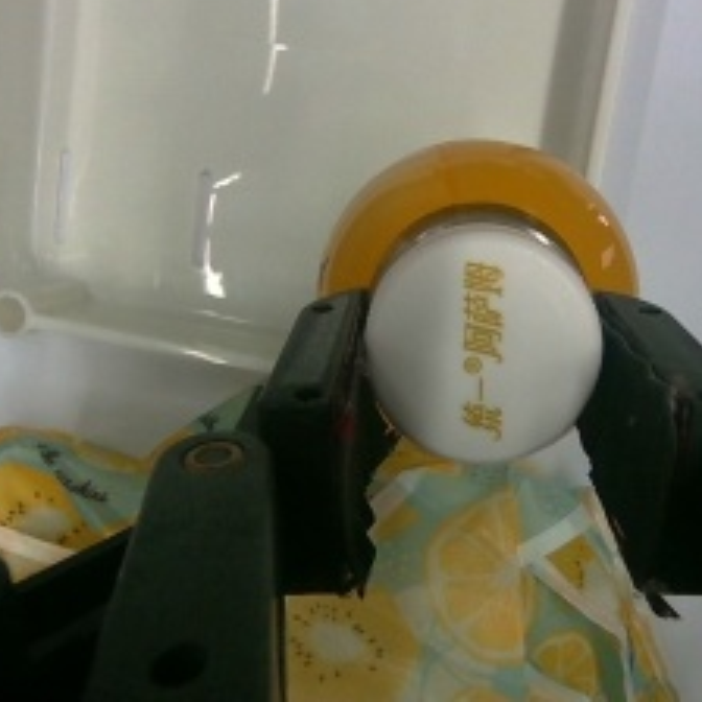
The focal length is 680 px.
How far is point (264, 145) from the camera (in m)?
0.243
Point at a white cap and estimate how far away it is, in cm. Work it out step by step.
Pixel: (484, 327)
Edge pixels: (482, 224), (482, 462)
Apparent span = 462 - 224 = 238 px
Actual span ≈ 3.2 cm
Depth = focal length · actual span / apparent span = 680 · 3.2 / 238 = 9.1 cm
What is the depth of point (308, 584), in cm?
7.9
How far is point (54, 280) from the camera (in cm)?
25.0
